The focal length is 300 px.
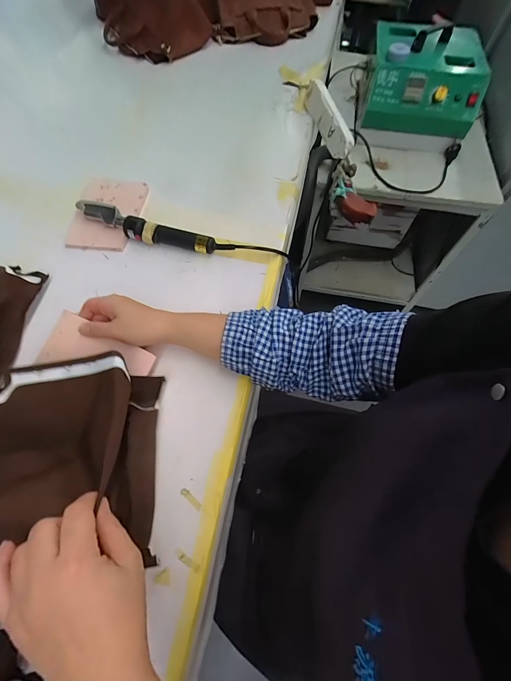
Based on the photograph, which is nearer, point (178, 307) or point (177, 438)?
point (177, 438)

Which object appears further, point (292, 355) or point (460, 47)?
point (460, 47)

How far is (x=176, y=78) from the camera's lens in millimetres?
934

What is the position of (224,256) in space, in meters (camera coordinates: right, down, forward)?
(-0.055, -0.148, 0.527)

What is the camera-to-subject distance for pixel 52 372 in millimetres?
376

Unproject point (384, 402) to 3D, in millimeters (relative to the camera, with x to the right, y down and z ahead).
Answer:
(134, 65, 310)

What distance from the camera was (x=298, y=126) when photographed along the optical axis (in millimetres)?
726

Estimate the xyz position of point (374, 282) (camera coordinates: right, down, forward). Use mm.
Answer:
(500, -243, 1256)

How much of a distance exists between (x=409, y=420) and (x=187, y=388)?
0.269 metres

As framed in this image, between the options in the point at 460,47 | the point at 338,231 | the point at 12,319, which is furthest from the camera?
the point at 338,231

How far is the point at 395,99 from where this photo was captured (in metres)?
0.830

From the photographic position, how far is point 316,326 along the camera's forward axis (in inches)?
15.28

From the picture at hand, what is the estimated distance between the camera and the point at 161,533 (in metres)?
0.343

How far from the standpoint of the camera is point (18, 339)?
17.15 inches

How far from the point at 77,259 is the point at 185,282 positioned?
0.194 metres

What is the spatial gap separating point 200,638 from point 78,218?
2.194 ft

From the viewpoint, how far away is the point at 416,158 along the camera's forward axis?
2.955 ft

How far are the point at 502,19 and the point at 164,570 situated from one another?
1909 mm

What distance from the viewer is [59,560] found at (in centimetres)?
21.5

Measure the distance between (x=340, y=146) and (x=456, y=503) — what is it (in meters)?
0.767

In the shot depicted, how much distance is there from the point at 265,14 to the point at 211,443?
120.3 cm

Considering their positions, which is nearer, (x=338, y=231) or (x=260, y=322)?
(x=260, y=322)

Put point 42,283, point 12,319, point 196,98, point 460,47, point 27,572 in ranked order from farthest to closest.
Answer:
point 196,98 > point 460,47 > point 42,283 > point 12,319 > point 27,572
